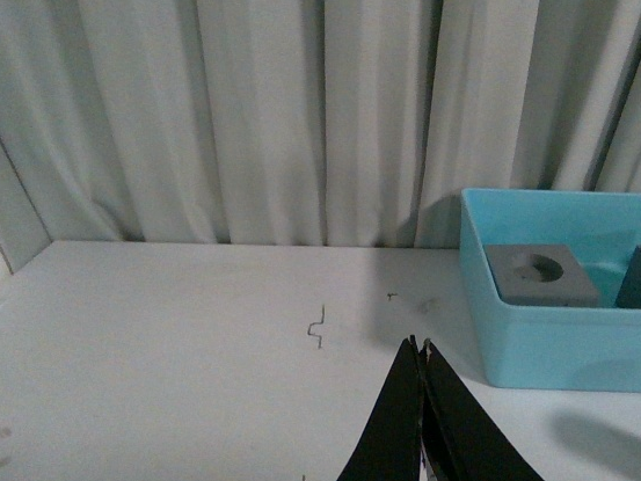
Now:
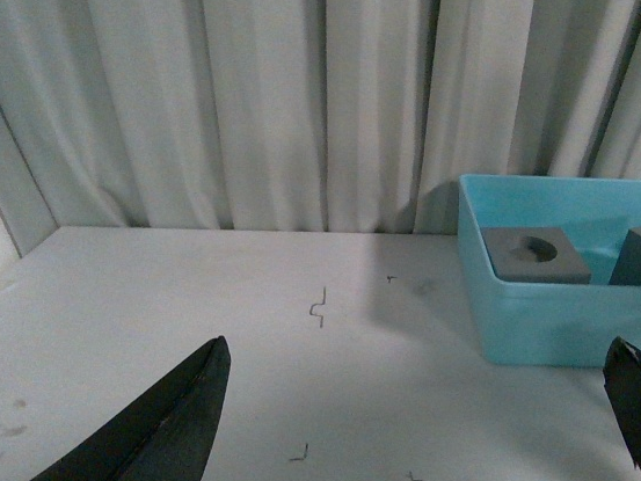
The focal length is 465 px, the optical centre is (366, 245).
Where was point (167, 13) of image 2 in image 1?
[160, 23]
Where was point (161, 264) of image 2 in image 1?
[155, 280]
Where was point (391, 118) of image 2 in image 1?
[391, 130]
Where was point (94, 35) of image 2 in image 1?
[85, 46]
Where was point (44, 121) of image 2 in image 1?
[35, 134]
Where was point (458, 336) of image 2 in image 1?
[461, 357]
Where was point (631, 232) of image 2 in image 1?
[638, 249]
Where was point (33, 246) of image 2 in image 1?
[24, 262]
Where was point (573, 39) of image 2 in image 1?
[578, 49]
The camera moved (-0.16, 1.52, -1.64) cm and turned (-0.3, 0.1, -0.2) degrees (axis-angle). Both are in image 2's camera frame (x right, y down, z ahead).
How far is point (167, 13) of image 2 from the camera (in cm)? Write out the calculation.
Match in image 1: (160, 23)
Lens distortion: small
Corrected for the turn = (160, 23) rotated by (0.3, -0.1, 0.2) degrees = (159, 19)
Shift in x = 159 - 167 = -8 px, too small to triangulate
Depth ≈ 48.9 cm
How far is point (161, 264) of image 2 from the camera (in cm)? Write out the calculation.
Match in image 1: (155, 280)
Lens distortion: small
Corrected for the turn = (155, 280) rotated by (0.3, -0.1, 0.2) degrees = (154, 277)
Shift in y = 277 - 264 = 13 px
Pixels from centre = 277 - 245 = 32 px
Depth = (focal length * move down - pixels from centre * move ahead) / shift = (465 * 1.52 - 32 * (-1.64)) / 13 = (706.8 - (-52.48)) / 13 = 759.28 / 13 = 58.4 cm
